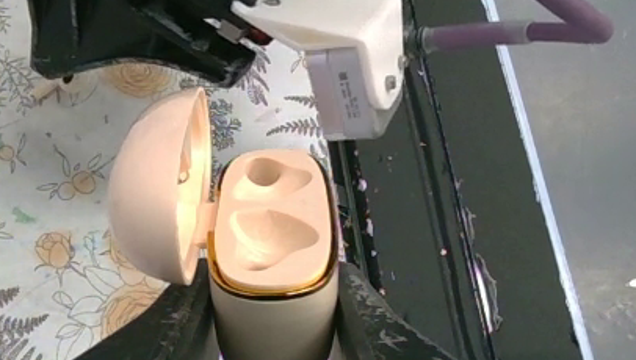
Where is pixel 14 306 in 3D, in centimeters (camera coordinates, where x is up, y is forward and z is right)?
(-6.0, 31.2, -14.5)

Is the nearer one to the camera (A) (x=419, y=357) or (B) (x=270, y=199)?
(A) (x=419, y=357)

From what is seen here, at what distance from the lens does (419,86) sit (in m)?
0.440

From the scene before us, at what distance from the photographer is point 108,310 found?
0.326 m

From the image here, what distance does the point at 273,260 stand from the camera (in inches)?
4.50

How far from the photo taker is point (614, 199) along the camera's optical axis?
1.492ft

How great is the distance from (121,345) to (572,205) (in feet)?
1.301

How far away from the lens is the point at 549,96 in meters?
0.471

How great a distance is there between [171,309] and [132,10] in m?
0.178

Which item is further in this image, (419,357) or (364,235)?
(364,235)

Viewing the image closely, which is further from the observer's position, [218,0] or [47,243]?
[47,243]

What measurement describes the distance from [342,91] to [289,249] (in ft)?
0.498

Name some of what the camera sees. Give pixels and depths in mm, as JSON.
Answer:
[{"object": "cream charging case", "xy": [274, 265], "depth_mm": 111}]

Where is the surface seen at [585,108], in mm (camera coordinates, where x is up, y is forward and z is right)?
(49, 477, 185)

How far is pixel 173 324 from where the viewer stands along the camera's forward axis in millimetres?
102

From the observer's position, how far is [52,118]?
0.353 meters

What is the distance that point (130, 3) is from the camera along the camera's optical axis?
25.6 cm

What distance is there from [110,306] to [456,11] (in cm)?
30.4
